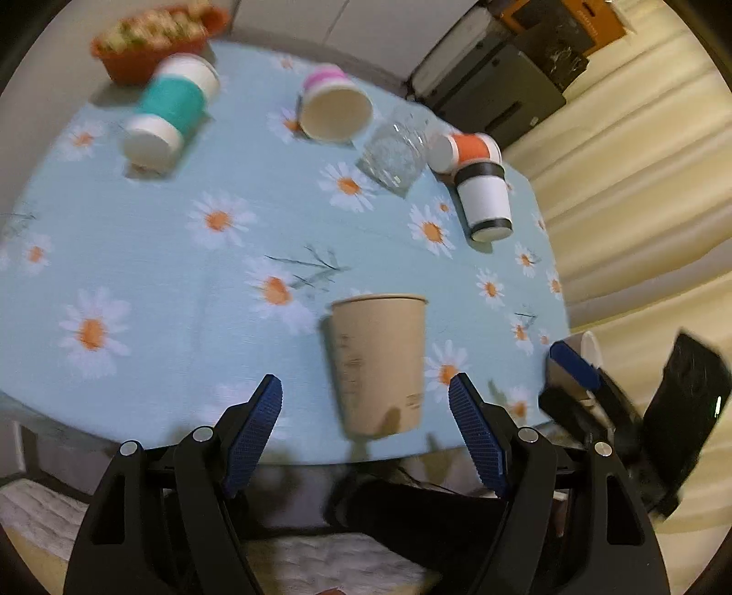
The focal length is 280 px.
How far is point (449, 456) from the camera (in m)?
0.727
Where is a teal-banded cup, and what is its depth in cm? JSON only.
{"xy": [174, 102], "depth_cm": 13.9}
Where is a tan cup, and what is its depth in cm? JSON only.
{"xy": [377, 329], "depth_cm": 16.9}
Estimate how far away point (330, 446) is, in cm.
19.0
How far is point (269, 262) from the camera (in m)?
0.209
